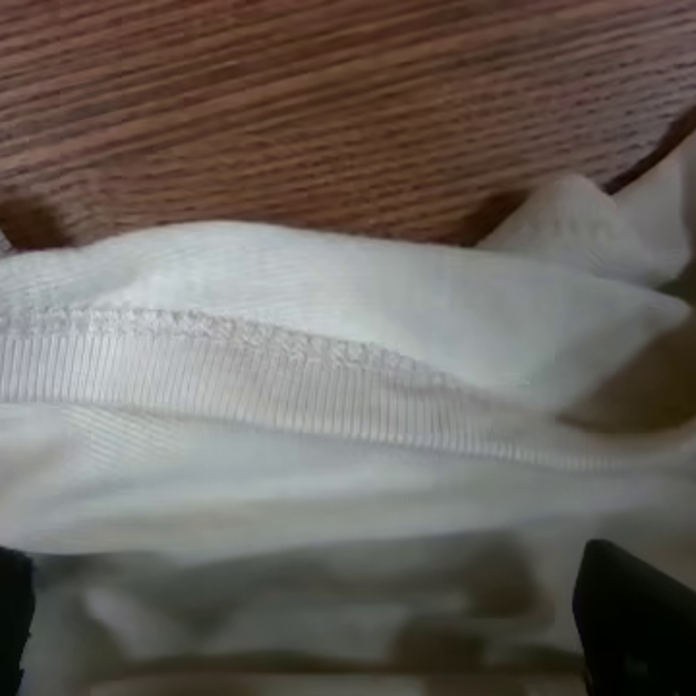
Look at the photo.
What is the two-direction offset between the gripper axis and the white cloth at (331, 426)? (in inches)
The gripper should go 0.2 in right and 0.8 in up.

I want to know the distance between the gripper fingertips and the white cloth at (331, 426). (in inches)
It's 0.9 in.

